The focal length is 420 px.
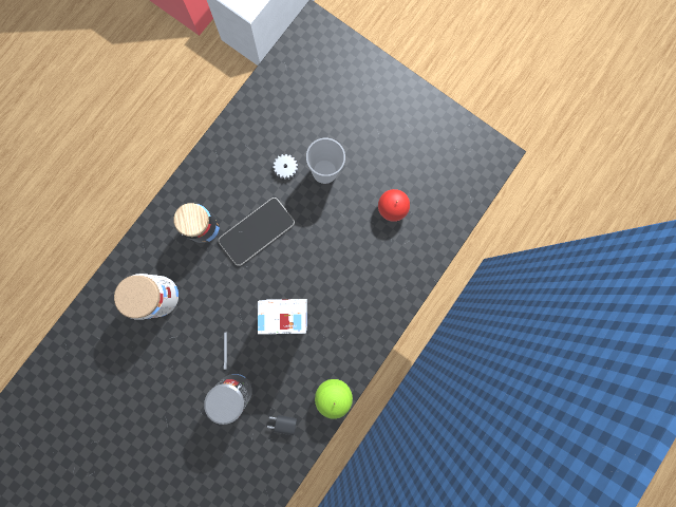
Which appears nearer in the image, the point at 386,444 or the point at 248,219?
the point at 248,219

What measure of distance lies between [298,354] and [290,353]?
0.016m

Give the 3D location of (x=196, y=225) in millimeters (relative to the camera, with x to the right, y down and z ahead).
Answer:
(-278, -55, 832)

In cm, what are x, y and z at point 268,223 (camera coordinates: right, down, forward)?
(-15.2, -6.6, 92.9)

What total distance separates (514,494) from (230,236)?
29.99 inches

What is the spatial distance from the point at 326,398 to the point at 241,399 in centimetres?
16.7

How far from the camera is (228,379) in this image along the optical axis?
83.8 centimetres

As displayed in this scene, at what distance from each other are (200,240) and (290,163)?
0.258 metres

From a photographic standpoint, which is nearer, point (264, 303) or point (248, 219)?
point (264, 303)

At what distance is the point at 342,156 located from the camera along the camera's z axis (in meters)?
0.866

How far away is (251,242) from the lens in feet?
3.030

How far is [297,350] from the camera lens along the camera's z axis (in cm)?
91.5

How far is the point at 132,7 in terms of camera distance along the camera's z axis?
1924 mm

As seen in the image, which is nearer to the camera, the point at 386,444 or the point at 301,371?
the point at 301,371

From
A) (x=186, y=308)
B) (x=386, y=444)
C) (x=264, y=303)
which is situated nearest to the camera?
(x=264, y=303)

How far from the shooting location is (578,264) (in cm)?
112.7

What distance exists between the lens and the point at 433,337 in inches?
71.84

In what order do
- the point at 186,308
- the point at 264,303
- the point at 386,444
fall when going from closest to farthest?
the point at 264,303 < the point at 186,308 < the point at 386,444

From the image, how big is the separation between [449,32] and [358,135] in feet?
4.503

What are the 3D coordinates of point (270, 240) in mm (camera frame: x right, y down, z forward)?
(-147, -29, 926)

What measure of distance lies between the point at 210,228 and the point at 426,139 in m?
0.521

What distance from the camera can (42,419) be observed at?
0.875m

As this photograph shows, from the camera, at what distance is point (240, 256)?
3.017 ft
